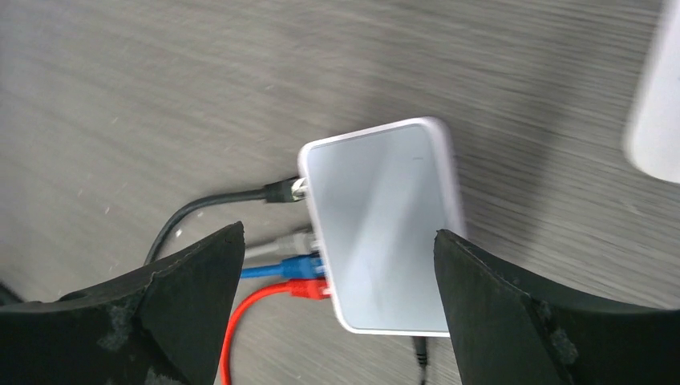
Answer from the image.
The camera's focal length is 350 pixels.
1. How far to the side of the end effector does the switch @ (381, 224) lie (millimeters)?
22 millimetres to the right
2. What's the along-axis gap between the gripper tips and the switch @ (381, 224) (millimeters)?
11 millimetres
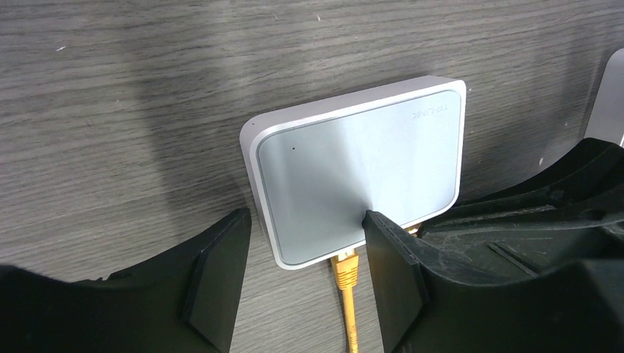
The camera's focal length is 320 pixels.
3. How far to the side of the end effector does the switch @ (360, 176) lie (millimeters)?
25 millimetres to the right
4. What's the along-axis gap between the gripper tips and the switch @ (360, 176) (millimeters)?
8 millimetres
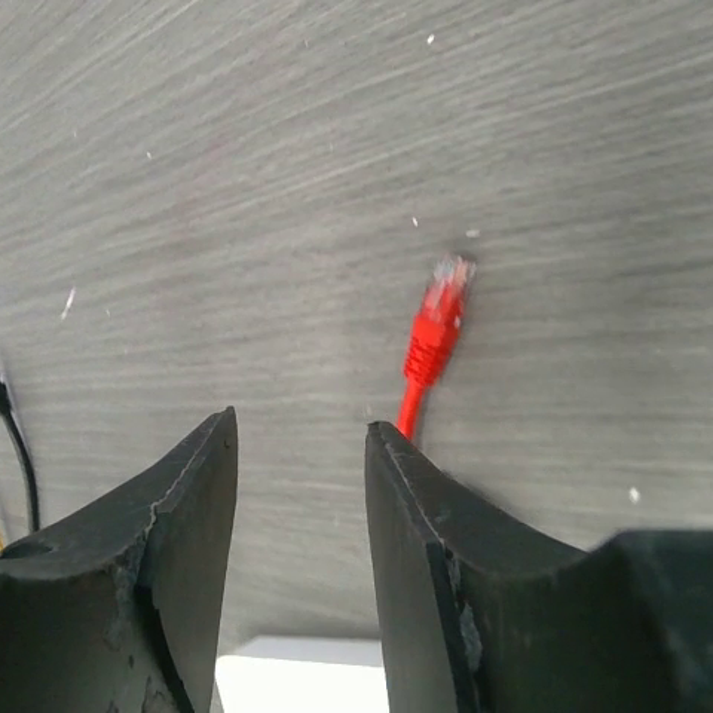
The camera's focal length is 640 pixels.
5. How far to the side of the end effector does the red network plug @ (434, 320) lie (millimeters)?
44 millimetres to the right
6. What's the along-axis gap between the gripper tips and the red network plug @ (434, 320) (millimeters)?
60 millimetres
